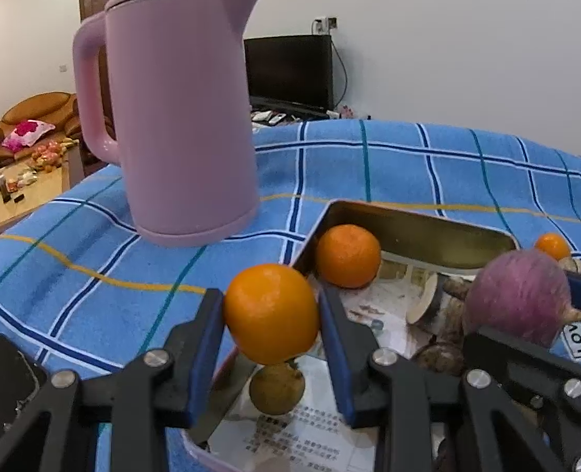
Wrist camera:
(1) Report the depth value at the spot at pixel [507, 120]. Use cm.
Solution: 109.1 centimeters
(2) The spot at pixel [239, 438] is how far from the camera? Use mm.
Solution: 134 millimeters
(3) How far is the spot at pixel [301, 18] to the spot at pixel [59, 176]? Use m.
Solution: 1.689 meters
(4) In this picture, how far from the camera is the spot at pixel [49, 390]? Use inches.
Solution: 2.2 inches
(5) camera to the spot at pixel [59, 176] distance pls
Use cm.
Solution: 130.6 centimeters
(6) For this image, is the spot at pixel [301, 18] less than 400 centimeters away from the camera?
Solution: Yes
